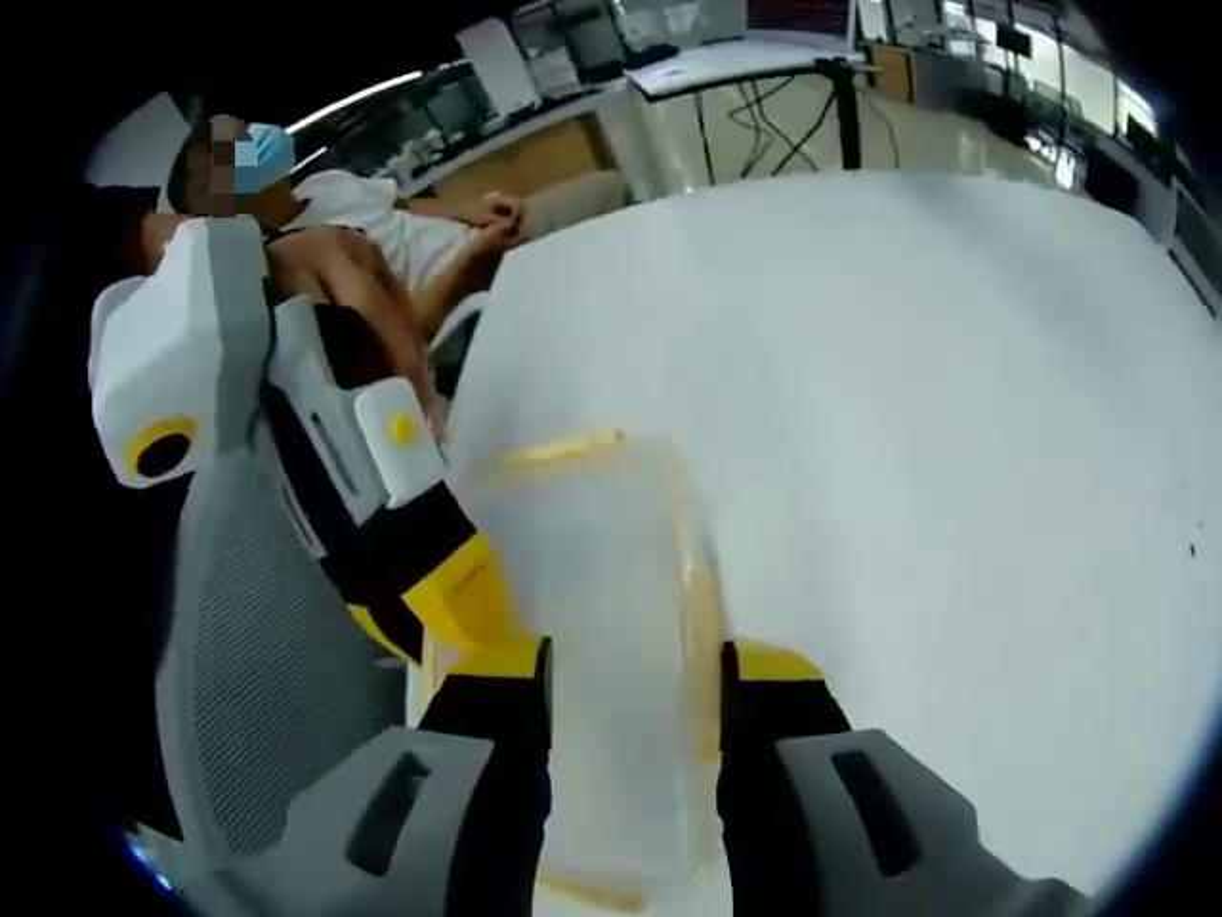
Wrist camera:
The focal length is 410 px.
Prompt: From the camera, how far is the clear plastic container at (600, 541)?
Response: approx. 21.6 centimeters

